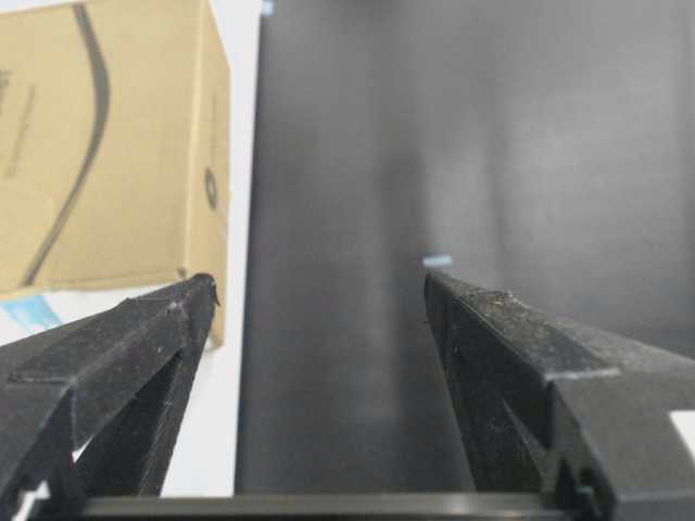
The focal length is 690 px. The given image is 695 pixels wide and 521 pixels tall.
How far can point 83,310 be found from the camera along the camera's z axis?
330 mm

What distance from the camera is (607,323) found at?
17.41 inches

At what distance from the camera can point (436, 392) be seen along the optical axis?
1.449 ft
